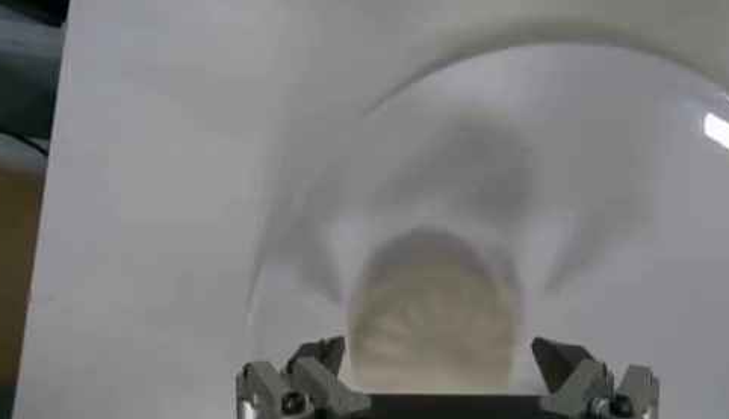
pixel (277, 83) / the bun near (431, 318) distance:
14.4 cm.
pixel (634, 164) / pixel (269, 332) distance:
20.6 cm.
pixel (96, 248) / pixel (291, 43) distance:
14.6 cm.
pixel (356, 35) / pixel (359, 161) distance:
7.2 cm.
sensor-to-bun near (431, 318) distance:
23.6 cm.
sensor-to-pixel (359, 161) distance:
24.4 cm.
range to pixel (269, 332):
24.5 cm.
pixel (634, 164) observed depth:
24.9 cm.
